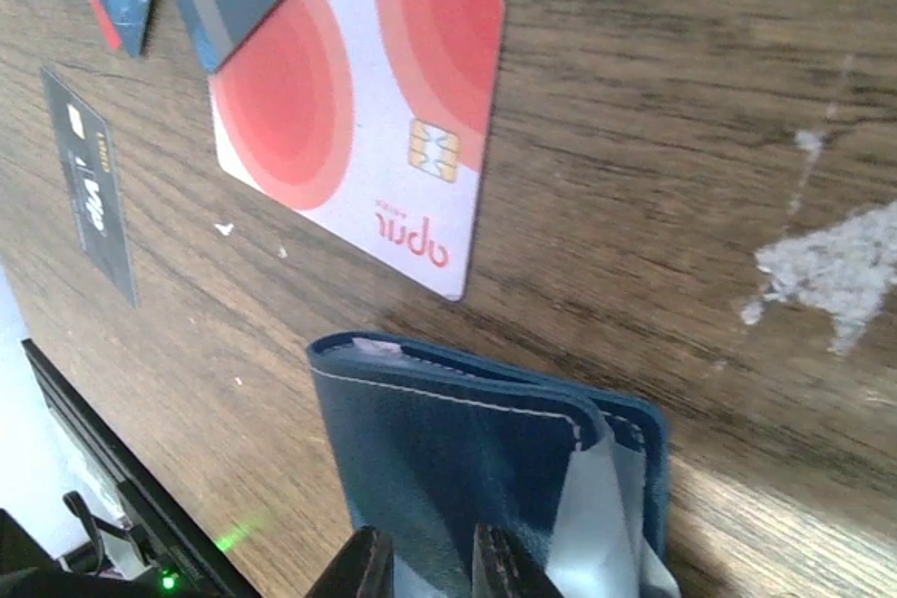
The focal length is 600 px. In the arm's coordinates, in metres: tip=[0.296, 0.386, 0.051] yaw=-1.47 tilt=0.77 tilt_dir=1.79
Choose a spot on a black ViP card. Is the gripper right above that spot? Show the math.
Black ViP card: pixel (81, 129)
Where the gripper would land: (484, 519)
Gap right in the picture ≈ -0.208 m
Gap up in the picture ≈ 0.037 m
Picture right, in the arm's axes = (cos(yaw), sin(yaw)) = (cos(-1.47), sin(-1.47)) = (0.101, -0.995)
Picture up, in the arm's axes = (-sin(yaw), cos(yaw)) = (0.995, 0.101)
Move = gap right × picture right + gap up × picture up = -0.208 × (0.101, -0.995) + 0.037 × (0.995, 0.101) = (0.016, 0.211) m
Goal = tip + move = (0.296, 0.386) + (0.016, 0.211) = (0.312, 0.597) m
Distance to move = √(0.016² + 0.211²) = 0.212 m
Lined up (within 0.02 m)? 0.212 ≥ 0.02, so no
